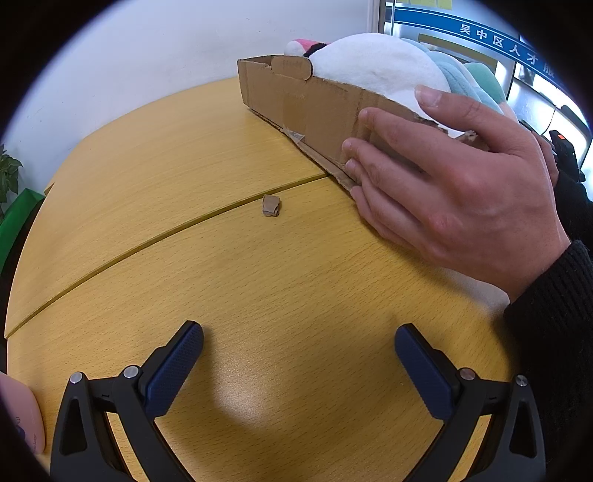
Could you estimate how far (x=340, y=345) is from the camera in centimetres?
11.2

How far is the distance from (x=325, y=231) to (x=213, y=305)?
3.49 inches

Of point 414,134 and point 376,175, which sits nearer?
point 414,134

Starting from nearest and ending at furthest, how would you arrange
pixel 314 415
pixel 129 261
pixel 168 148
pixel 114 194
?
pixel 314 415, pixel 129 261, pixel 114 194, pixel 168 148

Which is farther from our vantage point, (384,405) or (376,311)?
(376,311)

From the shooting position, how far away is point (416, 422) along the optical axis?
0.085 meters

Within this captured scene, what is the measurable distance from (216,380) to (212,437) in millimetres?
32

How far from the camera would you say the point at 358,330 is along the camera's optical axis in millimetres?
117

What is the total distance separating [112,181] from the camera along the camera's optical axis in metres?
0.206

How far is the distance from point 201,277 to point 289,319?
6.0cm

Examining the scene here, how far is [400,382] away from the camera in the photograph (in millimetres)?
99

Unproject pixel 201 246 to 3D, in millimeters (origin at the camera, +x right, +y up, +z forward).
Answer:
(-65, 6, 146)

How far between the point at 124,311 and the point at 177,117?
1.240ft

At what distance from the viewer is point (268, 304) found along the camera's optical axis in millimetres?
125

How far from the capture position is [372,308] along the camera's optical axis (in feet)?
0.409

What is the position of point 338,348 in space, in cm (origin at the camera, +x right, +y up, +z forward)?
(2.1, -4.8, 11.2)

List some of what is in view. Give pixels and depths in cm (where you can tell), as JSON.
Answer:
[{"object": "shallow cardboard box", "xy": [297, 108]}, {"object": "small cardboard scrap", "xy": [271, 206], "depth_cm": 16.3}, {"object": "wooden table", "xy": [185, 156], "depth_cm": 21.9}]

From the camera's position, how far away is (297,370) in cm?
10.5
